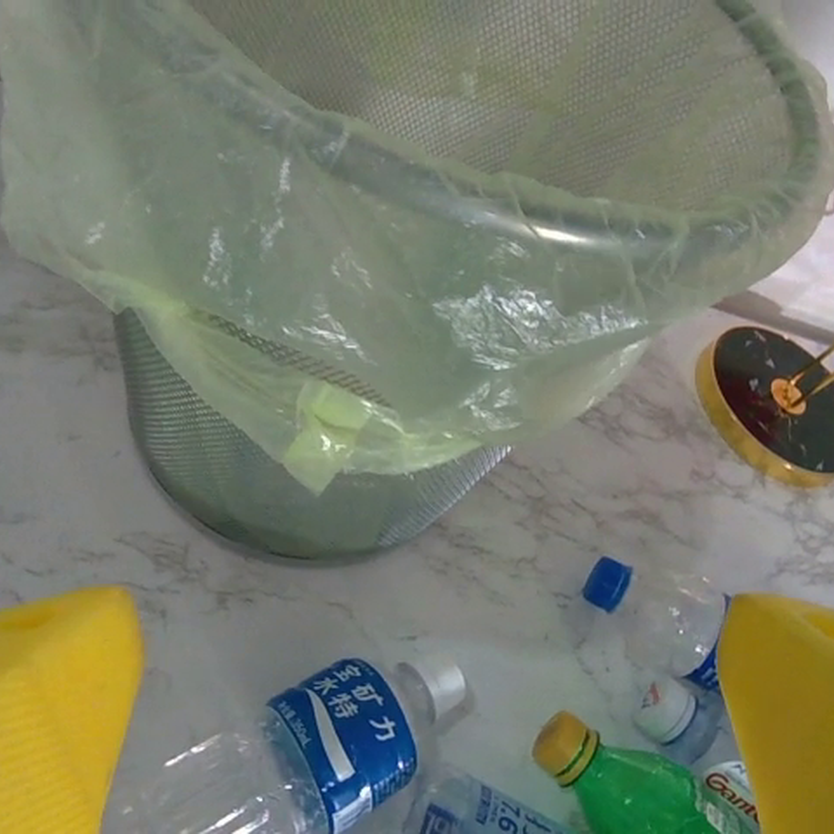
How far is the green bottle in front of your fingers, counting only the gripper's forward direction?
0.128 m
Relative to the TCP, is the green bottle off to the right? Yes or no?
yes
